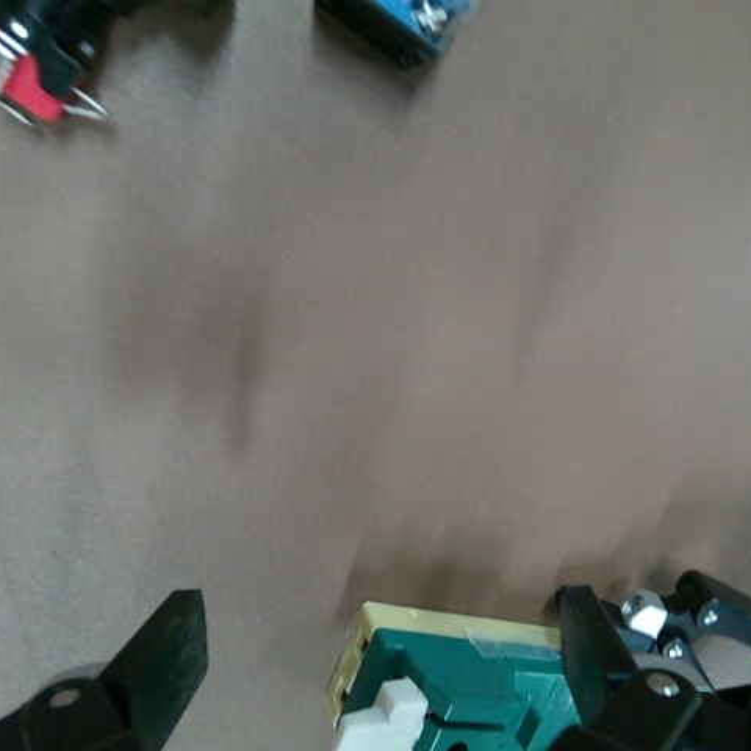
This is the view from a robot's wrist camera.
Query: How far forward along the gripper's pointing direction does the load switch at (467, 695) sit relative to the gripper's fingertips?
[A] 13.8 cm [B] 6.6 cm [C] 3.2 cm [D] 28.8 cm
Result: C
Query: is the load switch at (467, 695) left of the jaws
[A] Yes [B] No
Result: B
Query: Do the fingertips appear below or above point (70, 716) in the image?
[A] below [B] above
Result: B
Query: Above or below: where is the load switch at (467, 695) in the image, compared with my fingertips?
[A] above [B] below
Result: B
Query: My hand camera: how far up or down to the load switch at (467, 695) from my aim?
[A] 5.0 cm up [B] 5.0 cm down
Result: B
